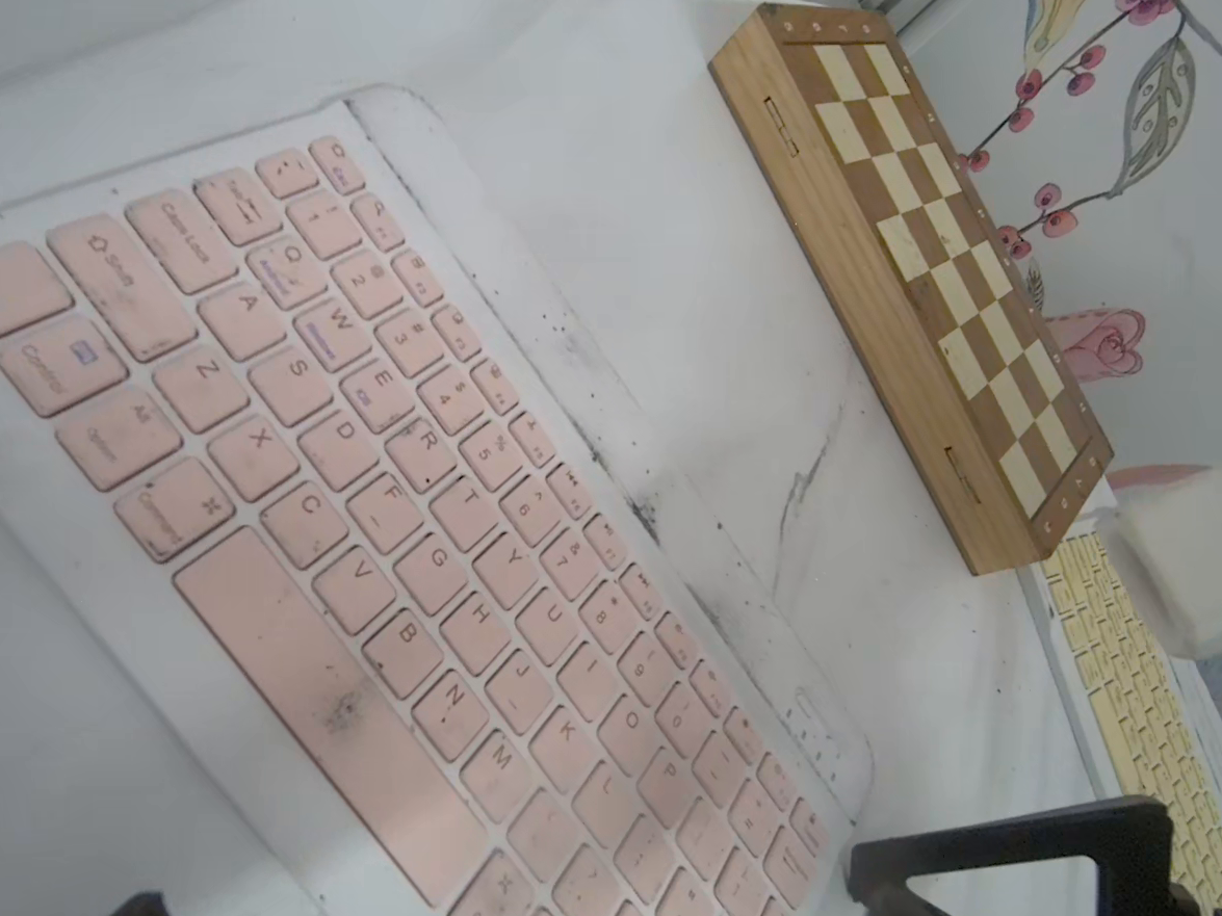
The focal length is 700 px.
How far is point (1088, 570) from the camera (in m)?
0.355
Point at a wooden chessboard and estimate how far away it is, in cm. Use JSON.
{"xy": [1005, 442], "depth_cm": 28.7}
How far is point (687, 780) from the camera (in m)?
0.181
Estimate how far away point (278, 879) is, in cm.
12.6
